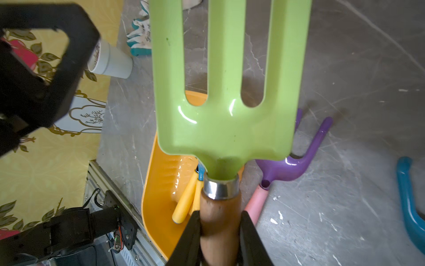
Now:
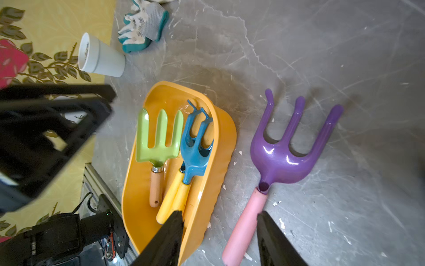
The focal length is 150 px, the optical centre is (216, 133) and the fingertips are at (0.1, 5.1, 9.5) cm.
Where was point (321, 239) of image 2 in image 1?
[313, 227]
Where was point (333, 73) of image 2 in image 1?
[325, 89]
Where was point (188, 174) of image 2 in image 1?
[201, 174]
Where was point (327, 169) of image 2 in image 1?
[319, 170]
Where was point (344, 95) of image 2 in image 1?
[334, 108]
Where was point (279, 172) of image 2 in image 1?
[279, 172]
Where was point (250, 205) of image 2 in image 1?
[253, 200]
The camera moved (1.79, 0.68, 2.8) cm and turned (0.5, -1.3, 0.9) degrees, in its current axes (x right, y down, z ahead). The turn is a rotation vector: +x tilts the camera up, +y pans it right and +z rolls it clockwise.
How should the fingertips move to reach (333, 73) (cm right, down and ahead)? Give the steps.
Same point in image 1: (325, 89)
Lens distortion: small
With the camera's turn undone = (325, 89) rotated by (-0.5, 1.3, -0.9) degrees = (329, 88)
Disparity in y = 88 - 73 = 15 px
Pixels from centre = 88 - 133 = -45 px
Depth = (focal length * move down - pixels from centre * move ahead) / disparity = (150 * 0.68 - (-45) * 2.8) / 15 = (102 - (-126)) / 15 = 228 / 15 = 15.2 cm
Right of the camera: about 11.8 cm
Down from the camera: about -5.7 cm
Offset = (right, down, depth) - fingertips = (11.8, -5.7, 15.2) - (0.1, 5.1, 9.5) = (11.7, -10.8, 5.7) cm
Between the fingers? no
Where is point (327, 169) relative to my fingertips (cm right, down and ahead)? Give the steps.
Same point in image 1: (319, 170)
Lens distortion: small
With the camera's turn undone = (319, 170) rotated by (-0.5, 1.3, -0.9) degrees = (325, 170)
Disparity in x = 325 - 327 = -2 px, too small to triangulate
Estimated depth: about 15.6 cm
Right of the camera: about 11.5 cm
Down from the camera: about 3.5 cm
Offset = (right, down, depth) - fingertips = (11.5, 3.5, 15.6) - (0.1, 5.1, 9.5) = (11.4, -1.6, 6.1) cm
Between the fingers? no
